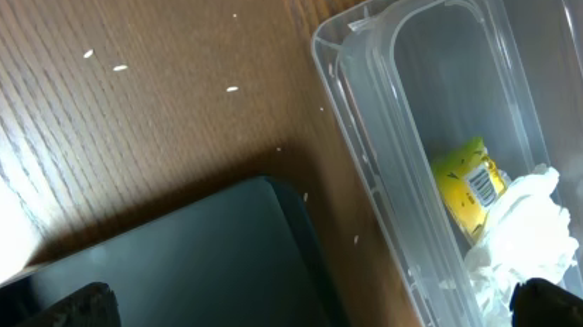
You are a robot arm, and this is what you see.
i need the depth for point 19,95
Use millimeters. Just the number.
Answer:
265
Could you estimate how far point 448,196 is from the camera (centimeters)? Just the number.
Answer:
30.9
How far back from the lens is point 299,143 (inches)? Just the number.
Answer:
12.1
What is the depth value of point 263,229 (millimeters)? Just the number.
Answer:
311
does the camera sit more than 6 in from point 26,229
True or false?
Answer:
True
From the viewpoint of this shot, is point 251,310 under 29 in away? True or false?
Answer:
True
